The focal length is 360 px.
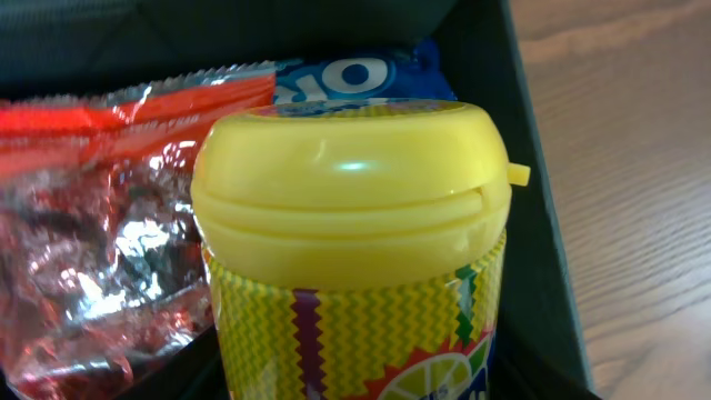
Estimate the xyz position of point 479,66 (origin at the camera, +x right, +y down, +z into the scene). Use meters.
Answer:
(0.048, -0.053, 0.142)

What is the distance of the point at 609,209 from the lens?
0.216m

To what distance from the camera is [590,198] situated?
214 millimetres

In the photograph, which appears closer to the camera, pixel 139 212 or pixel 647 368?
pixel 139 212

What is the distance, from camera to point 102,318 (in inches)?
4.13

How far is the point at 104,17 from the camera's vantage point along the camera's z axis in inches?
4.11

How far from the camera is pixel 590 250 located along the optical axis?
21.4cm

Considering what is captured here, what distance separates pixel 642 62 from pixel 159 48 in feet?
0.862

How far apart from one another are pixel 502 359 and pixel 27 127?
0.137m

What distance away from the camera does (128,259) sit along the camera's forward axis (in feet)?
0.340

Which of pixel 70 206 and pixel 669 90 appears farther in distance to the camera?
pixel 669 90

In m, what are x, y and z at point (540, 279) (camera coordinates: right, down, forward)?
(0.070, 0.030, 0.138)

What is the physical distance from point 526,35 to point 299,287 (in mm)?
216

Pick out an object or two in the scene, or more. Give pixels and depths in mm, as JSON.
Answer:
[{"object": "blue Oreo pack", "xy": [356, 76], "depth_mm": 153}, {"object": "box wall", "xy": [533, 256], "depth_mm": 138}, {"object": "yellow bottle", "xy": [350, 211], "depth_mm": 50}, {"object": "red foil packet", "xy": [99, 211], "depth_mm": 100}]

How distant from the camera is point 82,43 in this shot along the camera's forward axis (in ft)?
0.371

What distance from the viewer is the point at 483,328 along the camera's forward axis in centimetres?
6.2

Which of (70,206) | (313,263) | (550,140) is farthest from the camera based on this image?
(550,140)

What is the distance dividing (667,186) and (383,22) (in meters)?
0.205
